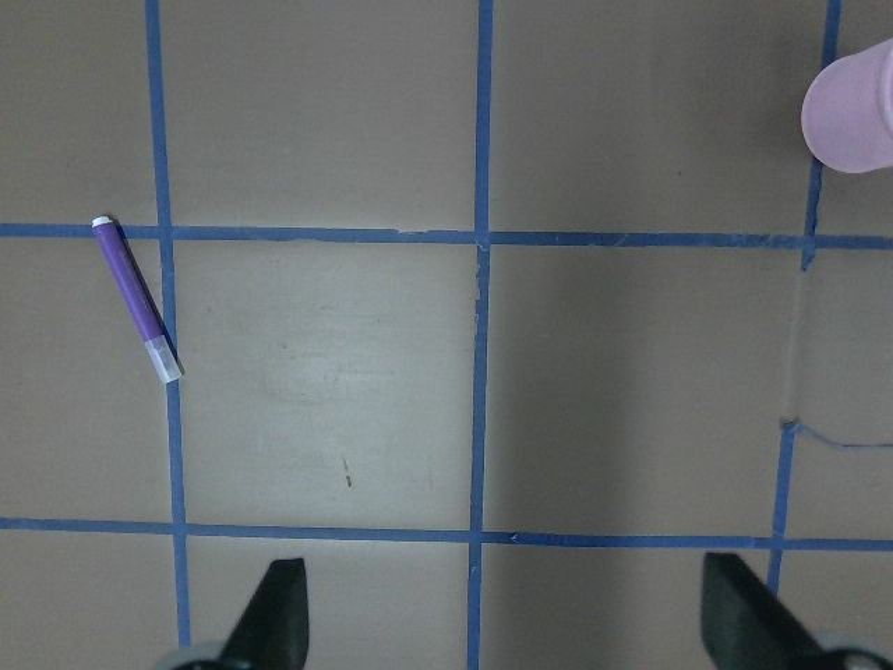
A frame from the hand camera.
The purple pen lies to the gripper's left.
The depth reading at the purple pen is 0.498 meters.
